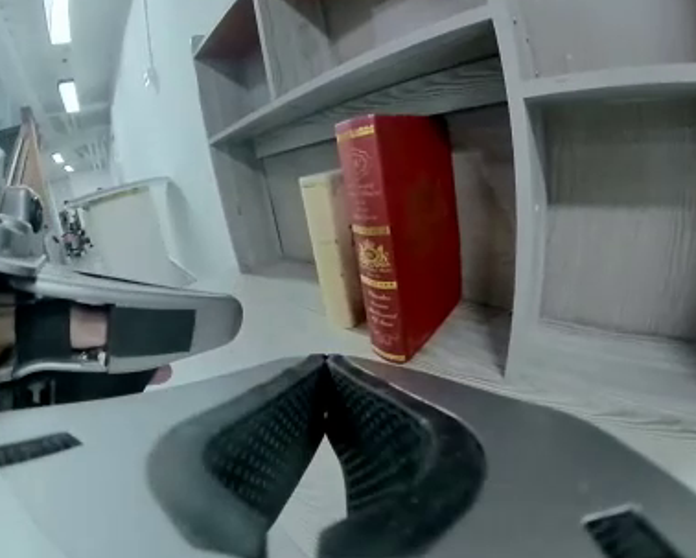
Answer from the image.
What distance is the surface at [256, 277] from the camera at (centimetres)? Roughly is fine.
65 cm or so.

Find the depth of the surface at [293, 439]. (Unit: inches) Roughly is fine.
The surface at [293, 439] sits about 4 in away.

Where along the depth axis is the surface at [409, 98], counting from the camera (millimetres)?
Somewhere near 313 mm.

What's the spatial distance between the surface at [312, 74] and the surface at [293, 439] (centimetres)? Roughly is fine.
46 cm or so.

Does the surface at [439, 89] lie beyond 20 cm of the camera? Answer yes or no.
Yes

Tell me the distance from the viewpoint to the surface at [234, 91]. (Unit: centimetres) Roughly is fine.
Somewhere near 53 cm.

